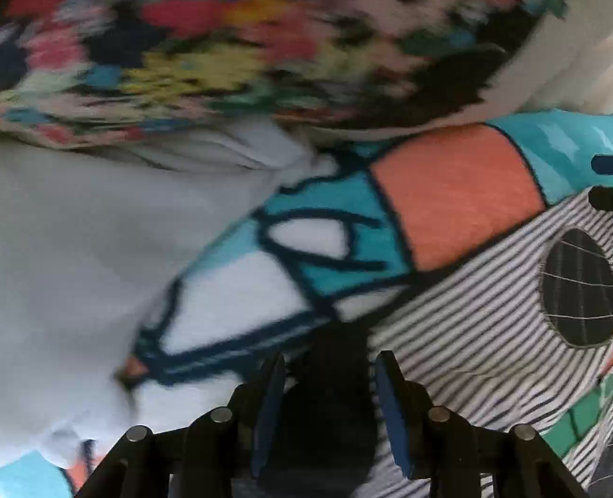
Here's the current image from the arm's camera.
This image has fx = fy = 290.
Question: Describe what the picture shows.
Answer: A dark two-fingered gripper reaches over a pile of fabrics, including a floral one, a plain pale one, a striped one and one with a bold cartoon-like print.

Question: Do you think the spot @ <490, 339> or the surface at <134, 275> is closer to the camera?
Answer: surface at <134, 275>

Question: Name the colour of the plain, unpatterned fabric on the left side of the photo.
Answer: Light grey

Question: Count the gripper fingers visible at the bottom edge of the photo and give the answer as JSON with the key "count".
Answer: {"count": 2}

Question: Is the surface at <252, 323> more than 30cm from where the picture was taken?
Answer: No.

